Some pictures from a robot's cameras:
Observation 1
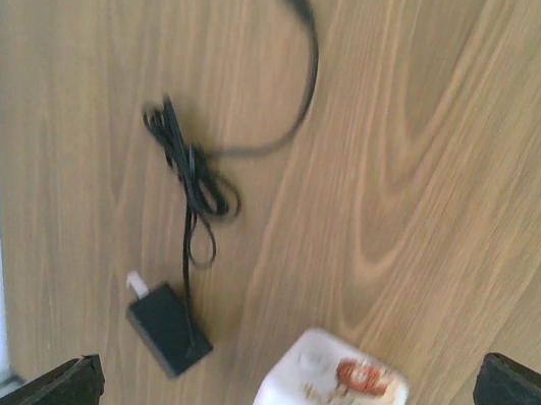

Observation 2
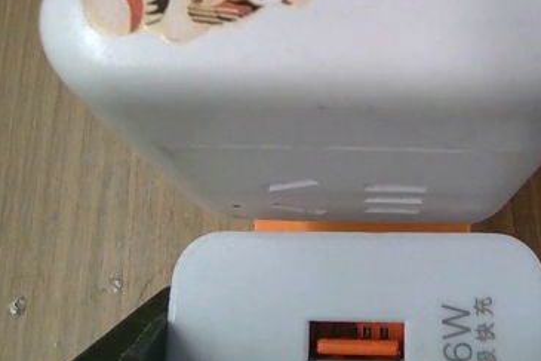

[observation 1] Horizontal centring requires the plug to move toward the right.
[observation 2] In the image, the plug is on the right.
